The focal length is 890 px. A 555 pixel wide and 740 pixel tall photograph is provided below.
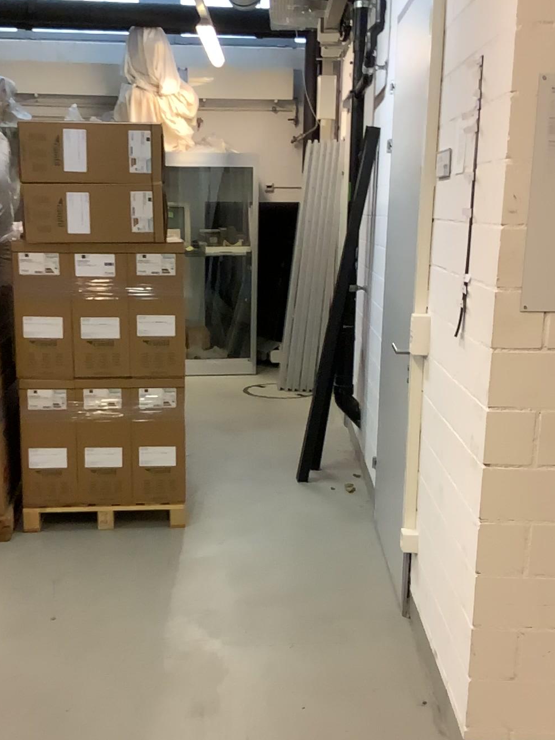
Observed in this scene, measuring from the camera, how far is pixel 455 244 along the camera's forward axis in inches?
111

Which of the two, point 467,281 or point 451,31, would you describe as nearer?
point 467,281

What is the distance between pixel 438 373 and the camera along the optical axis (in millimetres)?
2920

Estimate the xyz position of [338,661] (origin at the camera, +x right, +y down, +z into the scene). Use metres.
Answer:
(0.21, 1.00, 3.02)

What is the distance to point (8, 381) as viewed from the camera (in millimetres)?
3976

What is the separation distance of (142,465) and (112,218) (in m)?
1.17

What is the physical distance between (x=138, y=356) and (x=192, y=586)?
1.12 metres

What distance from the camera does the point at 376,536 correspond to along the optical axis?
4.16 metres

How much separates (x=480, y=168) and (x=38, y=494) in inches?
105

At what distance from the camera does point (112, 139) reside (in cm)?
396

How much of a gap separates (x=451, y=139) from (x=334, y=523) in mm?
2142

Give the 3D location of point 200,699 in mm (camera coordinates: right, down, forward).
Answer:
(-242, 1041, 2761)

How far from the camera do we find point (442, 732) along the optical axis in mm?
2613

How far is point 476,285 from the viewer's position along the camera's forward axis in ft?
7.54

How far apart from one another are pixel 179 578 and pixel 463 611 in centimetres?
162

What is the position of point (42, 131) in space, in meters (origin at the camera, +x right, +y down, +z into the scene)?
(-1.03, -1.04, 3.89)

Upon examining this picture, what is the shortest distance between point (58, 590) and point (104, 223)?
5.32 ft

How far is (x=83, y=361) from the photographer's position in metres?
4.09

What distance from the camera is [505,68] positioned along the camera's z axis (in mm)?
2101
